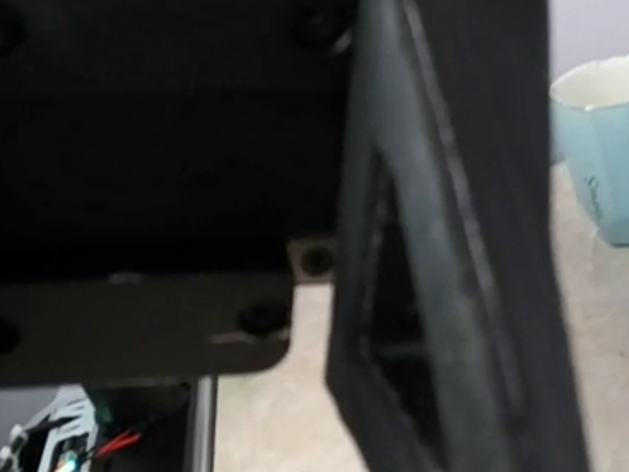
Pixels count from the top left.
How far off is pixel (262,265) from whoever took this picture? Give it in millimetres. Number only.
121

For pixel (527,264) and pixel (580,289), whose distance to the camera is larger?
pixel (580,289)

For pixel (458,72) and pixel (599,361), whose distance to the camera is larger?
pixel (599,361)

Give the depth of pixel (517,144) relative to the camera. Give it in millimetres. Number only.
79

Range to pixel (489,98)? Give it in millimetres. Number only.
82

